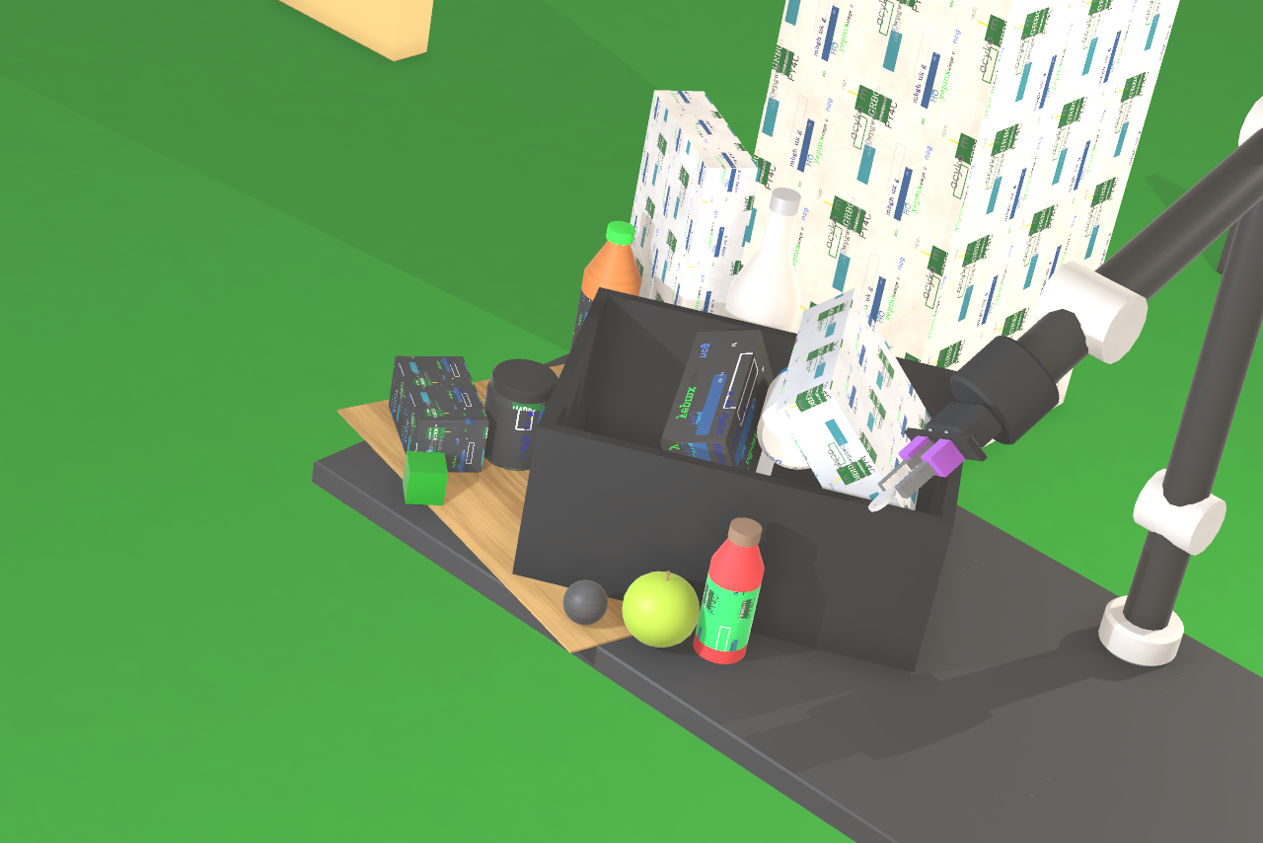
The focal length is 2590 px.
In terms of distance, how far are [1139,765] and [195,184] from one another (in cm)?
295.6

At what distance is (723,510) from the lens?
2.439 m

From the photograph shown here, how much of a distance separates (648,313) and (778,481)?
0.332 metres

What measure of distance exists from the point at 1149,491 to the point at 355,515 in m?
1.839

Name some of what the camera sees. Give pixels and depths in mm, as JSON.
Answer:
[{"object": "block", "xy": [424, 478], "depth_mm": 2580}, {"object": "jar", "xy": [516, 411], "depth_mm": 2635}]

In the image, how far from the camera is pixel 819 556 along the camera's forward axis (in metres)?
2.443

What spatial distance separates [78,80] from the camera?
17.256 ft

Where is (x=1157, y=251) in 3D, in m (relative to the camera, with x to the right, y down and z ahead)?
(0.430, -0.139, 2.112)

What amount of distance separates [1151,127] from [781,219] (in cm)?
351.5

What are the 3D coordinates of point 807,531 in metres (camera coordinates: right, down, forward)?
(0.166, 0.104, 2.433)

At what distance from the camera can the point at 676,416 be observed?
8.332 feet

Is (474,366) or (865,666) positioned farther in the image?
(474,366)

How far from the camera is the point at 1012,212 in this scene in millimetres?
4236

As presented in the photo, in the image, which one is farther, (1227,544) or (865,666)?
(1227,544)

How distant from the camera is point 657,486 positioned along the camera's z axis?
2.439 meters

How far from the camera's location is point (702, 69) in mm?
5831

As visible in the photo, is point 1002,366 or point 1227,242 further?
point 1227,242

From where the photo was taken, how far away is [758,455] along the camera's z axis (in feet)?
8.510
